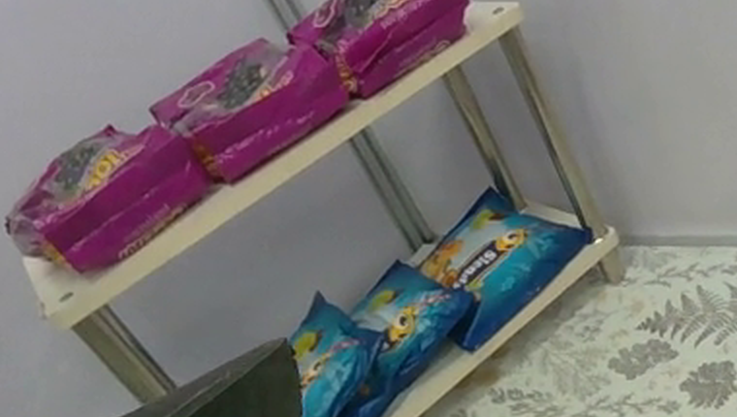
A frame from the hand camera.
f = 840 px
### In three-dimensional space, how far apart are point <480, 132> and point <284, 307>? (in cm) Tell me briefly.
Roughly 35.4 centimetres in a straight line.

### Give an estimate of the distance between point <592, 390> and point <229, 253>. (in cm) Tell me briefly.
Somewhere around 50.3 centimetres.

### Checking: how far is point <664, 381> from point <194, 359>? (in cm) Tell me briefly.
Roughly 57.4 centimetres.

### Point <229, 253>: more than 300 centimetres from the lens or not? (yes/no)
No

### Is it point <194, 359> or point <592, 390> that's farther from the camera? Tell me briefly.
Farther: point <194, 359>

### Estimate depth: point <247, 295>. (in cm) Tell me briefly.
About 111.9 centimetres from the camera.

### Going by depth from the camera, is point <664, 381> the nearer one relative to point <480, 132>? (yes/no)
Yes

